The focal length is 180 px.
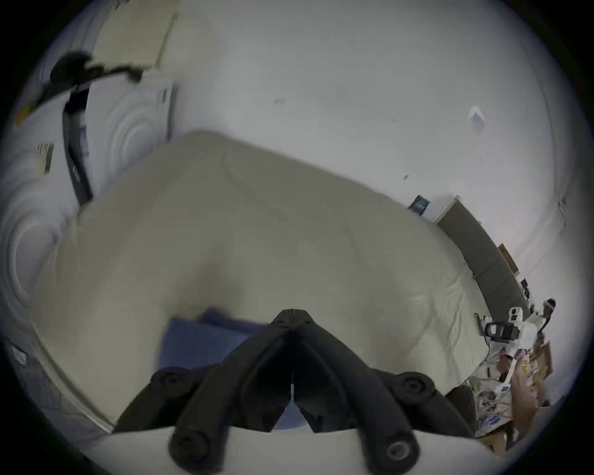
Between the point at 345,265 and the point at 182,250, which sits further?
the point at 345,265

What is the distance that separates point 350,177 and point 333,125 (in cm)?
36.4

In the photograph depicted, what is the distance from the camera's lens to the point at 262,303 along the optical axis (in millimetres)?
306

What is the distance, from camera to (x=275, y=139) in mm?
897

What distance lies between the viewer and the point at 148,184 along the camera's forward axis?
14.86 inches

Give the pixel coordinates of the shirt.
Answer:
[200, 344]

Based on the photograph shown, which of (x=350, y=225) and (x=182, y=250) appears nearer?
(x=182, y=250)

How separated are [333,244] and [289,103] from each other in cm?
79.1

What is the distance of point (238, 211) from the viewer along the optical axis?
43.9cm

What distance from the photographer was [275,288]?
1.103ft

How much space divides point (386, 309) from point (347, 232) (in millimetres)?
270

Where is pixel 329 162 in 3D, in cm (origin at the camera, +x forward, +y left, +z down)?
(99.9, -19.7, -46.4)

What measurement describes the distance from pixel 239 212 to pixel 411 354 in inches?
23.16

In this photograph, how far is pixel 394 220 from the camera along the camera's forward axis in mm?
823

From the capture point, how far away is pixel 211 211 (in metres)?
0.404

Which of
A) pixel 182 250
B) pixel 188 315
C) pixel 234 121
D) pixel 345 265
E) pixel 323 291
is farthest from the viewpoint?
pixel 234 121

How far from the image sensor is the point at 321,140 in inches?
35.60

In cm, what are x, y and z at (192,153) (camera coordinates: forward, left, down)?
(55.9, 41.0, -33.3)
